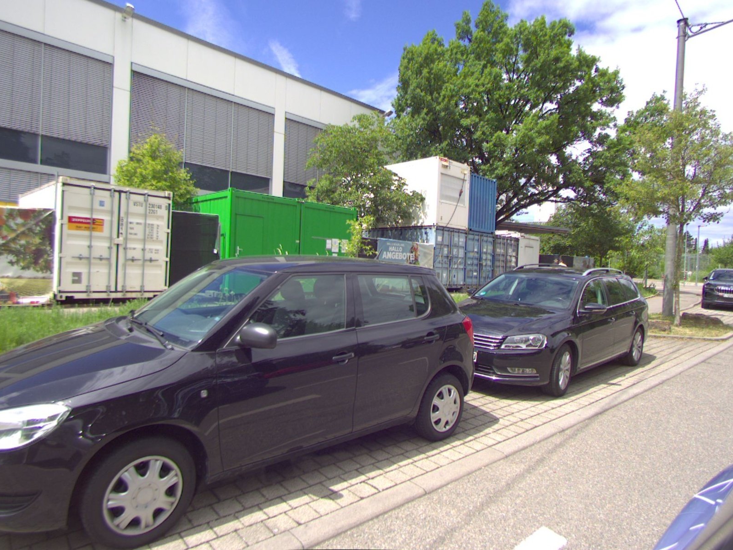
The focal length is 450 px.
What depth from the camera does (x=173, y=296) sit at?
367 centimetres

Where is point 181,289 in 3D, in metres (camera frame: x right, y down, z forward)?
(-1.52, 0.12, 3.66)

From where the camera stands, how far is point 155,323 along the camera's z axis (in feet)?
9.20

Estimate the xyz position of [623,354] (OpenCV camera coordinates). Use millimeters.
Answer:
(3941, 1175, 7219)

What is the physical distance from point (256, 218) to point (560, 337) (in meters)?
9.61

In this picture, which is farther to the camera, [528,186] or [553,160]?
[528,186]

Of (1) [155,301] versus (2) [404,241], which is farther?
(2) [404,241]

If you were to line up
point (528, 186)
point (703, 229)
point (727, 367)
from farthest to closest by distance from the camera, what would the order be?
1. point (703, 229)
2. point (528, 186)
3. point (727, 367)

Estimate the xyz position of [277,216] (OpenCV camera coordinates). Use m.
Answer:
(-2.68, -1.69, 13.51)

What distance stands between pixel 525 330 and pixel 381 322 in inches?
74.1

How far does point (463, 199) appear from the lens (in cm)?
2054

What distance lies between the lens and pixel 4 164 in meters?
15.8

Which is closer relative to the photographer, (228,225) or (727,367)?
(727,367)

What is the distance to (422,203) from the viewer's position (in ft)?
64.8

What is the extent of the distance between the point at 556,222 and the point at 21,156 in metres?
45.3

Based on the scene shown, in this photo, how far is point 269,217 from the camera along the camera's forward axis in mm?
13323

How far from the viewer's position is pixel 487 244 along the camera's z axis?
2220cm

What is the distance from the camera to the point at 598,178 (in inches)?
1046

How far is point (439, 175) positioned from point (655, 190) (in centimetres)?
881

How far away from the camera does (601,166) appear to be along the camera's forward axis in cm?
2651

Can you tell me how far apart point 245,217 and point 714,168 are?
12157mm

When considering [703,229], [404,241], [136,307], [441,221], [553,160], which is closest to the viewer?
[136,307]

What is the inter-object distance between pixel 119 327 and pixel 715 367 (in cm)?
861
